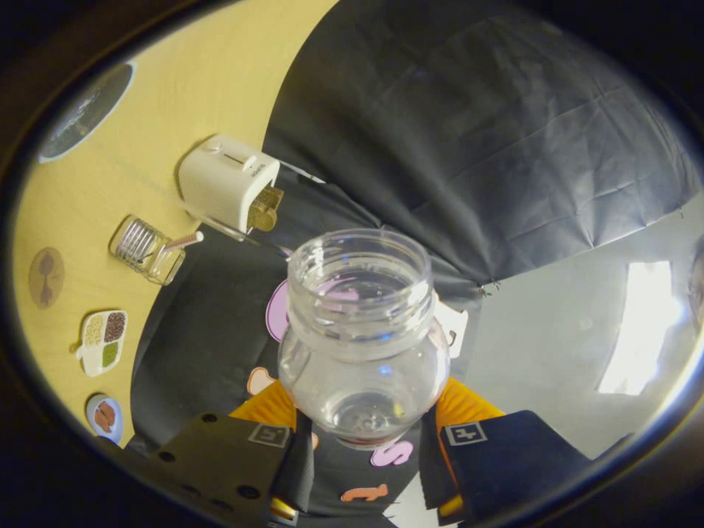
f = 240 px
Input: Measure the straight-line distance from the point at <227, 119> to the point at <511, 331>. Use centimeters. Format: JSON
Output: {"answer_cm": 168.3}
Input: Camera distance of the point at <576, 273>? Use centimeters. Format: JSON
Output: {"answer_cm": 100.6}
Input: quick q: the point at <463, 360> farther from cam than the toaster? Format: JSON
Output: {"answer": true}
